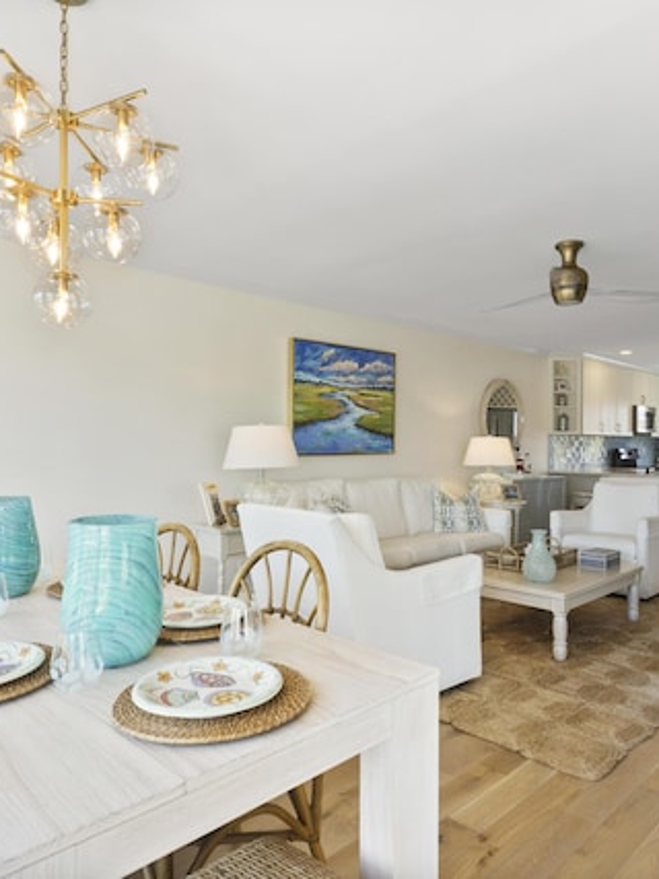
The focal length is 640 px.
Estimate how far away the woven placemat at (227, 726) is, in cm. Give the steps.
Endpoints: (115, 726), (313, 692)
True size ≈ 32.9 cm
Size in the image = √((313 − 115)² + (726 − 692)²) = 201 px
Distance from the camera = focal length × true size ÷ size in the image = 640 × 32.9 ÷ 201 = 104.8 cm
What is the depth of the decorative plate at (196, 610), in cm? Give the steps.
Endpoints: (163, 610), (239, 602)
True size ≈ 20.1 cm
Size in the image = √((239 − 163)² + (610 − 602)²) = 76 px
Distance from the camera = focal length × true size ÷ size in the image = 640 × 20.1 ÷ 76 = 169.3 cm
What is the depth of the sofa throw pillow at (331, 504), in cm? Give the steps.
Endpoints: (311, 503), (350, 506)
True size ≈ 28.7 cm
Size in the image = √((350 − 311)² + (506 − 503)²) = 39 px
Distance from the camera = focal length × true size ÷ size in the image = 640 × 28.7 ÷ 39 = 471.0 cm
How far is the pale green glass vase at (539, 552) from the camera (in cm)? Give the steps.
Endpoints: (539, 529), (539, 583)
True size ≈ 32.1 cm
Size in the image = 583 − 529 = 54 px
Distance from the camera = focal length × true size ÷ size in the image = 640 × 32.1 ÷ 54 = 380.4 cm
